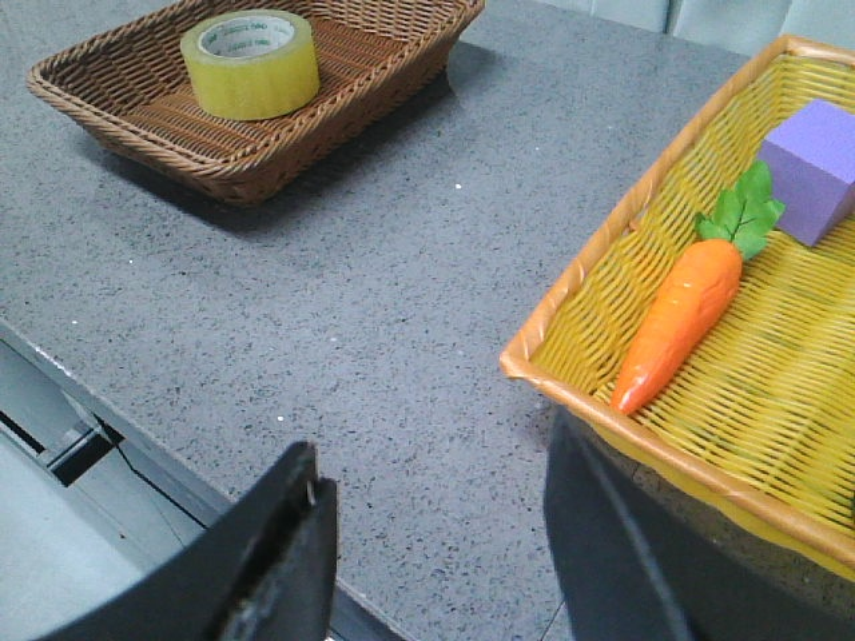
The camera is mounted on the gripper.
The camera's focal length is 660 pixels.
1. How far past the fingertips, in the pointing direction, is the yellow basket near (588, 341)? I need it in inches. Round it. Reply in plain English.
The along-axis distance from the fingertips to the yellow basket near (588, 341) works out to 9 in.
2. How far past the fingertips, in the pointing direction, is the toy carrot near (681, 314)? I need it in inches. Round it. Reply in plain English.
The along-axis distance from the fingertips to the toy carrot near (681, 314) works out to 10 in.
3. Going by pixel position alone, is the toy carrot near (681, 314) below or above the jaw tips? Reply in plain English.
In the picture, the toy carrot near (681, 314) is above the jaw tips.
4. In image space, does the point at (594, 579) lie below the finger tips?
Yes.
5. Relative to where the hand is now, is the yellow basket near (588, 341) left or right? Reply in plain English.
The yellow basket near (588, 341) lies to the gripper's right.
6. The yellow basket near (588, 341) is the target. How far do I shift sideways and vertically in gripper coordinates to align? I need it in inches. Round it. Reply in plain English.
The in-plane displacement from the gripper axis to the yellow basket near (588, 341) amounts to 3 in right and 3 in down.
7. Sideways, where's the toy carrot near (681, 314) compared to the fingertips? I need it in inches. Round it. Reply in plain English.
The TCP must translate sideways to align with the toy carrot near (681, 314), by 6 in right.
